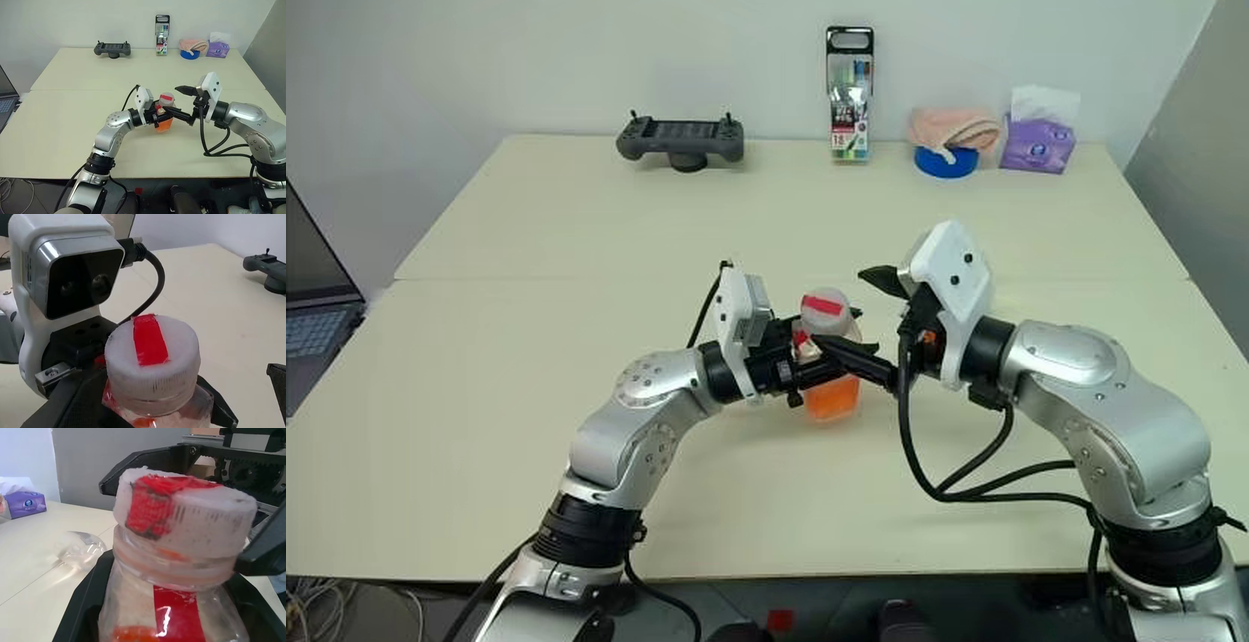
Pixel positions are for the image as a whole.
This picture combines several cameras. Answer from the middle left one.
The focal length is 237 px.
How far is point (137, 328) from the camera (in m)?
0.101
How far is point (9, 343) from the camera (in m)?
0.181
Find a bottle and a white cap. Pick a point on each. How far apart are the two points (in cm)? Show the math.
Bottle: pixel (155, 410), depth ≈ 9.7 cm
White cap: pixel (152, 361), depth ≈ 8.9 cm
Difference in the image plane ≈ 2.0 cm
Depth difference = 9.7 - 8.9 = 0.8 cm
Distance = sqrt(difference in the image plane^2 + depth difference^2) = sqrt(2.0^2 + 0.8^2) = 2.2 cm
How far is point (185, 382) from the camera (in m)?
0.092
